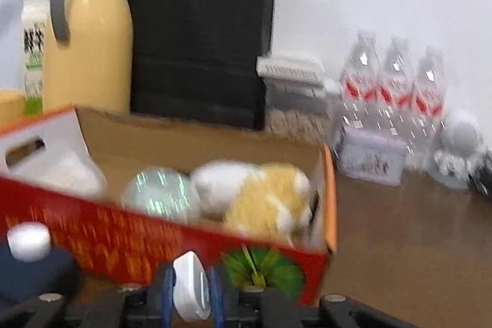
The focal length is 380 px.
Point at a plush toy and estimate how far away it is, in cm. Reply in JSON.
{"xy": [270, 207], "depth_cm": 28.4}
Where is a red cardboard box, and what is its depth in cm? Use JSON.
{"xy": [113, 241], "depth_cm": 24.1}
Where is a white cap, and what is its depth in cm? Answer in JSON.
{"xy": [29, 238], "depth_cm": 23.4}
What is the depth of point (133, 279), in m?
0.250
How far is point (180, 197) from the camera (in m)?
0.280
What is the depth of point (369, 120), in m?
0.565
